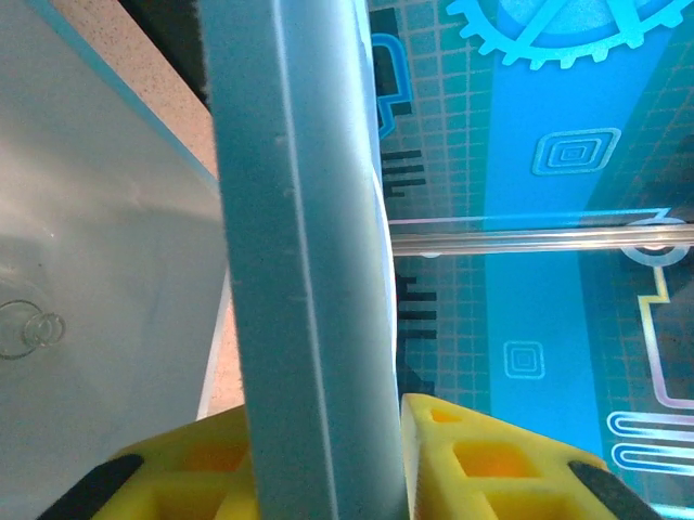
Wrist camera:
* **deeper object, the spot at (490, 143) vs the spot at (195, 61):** spot at (490, 143)
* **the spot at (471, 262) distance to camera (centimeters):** 94.3
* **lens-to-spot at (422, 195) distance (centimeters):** 82.6
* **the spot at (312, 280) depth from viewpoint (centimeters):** 5.5
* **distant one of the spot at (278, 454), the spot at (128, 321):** spot at (128, 321)
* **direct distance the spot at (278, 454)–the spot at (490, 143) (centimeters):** 68.9
